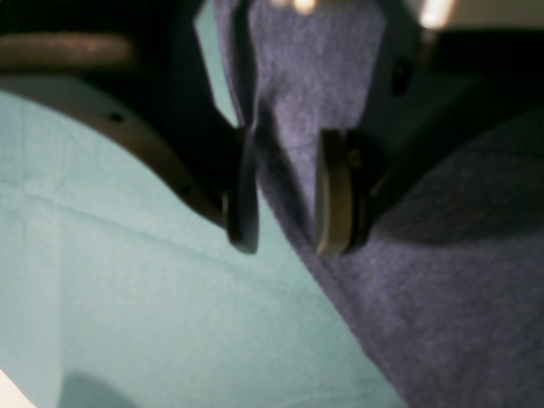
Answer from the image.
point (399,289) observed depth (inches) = 5.2
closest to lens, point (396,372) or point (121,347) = point (396,372)
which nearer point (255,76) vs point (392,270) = point (392,270)
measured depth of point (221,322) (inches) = 7.6
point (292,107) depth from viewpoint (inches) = 5.9
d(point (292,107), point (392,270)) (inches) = 3.6
